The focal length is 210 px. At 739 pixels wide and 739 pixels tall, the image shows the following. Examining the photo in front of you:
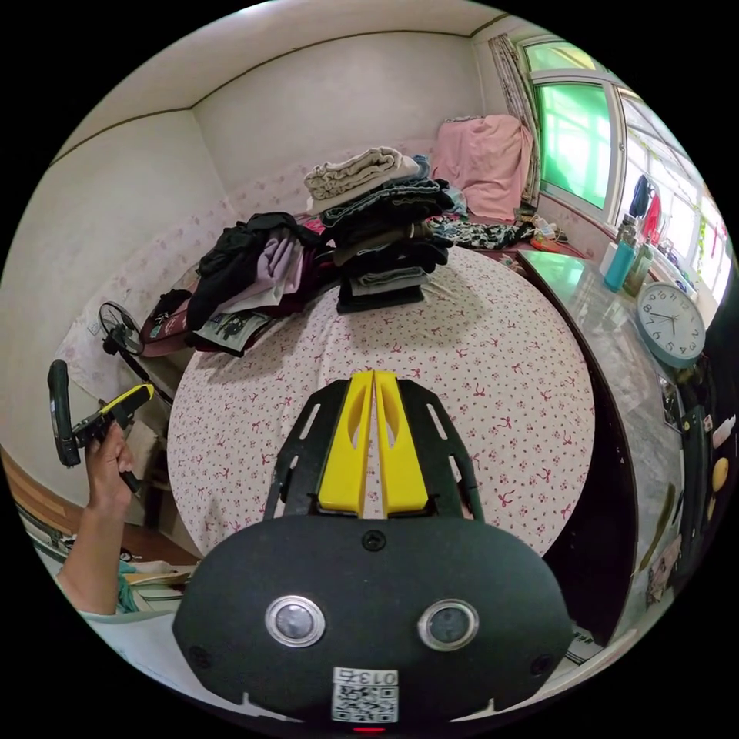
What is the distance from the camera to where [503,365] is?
405mm

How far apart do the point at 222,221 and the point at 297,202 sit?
36.21 inches

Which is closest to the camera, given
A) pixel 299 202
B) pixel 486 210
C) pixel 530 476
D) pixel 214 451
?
pixel 530 476

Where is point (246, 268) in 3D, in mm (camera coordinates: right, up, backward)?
(-300, 257, -436)

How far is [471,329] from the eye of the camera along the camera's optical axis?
47.4cm

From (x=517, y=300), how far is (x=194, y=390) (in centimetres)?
101.6

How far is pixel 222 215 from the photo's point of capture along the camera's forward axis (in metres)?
1.738

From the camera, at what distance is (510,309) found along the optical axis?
488 mm

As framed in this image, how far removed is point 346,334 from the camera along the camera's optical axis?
0.543m

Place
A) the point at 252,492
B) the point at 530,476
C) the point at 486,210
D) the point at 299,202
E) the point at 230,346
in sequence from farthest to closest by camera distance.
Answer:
1. the point at 299,202
2. the point at 486,210
3. the point at 230,346
4. the point at 252,492
5. the point at 530,476

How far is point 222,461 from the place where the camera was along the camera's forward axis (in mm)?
398

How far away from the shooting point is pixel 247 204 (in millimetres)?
1823

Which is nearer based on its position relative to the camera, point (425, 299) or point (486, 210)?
point (425, 299)

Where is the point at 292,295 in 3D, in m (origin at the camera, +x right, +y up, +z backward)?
(-0.222, 0.224, -0.570)

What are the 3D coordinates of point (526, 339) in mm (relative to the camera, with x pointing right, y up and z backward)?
(369, 81, -426)

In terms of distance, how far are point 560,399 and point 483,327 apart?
9.49 inches

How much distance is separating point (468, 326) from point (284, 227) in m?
0.598

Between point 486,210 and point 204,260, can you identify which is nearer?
point 204,260

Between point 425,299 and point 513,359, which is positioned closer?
point 513,359

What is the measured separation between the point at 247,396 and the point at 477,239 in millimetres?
1140

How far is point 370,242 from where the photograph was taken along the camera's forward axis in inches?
16.49

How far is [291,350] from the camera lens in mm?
552

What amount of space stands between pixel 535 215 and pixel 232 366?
1702 millimetres
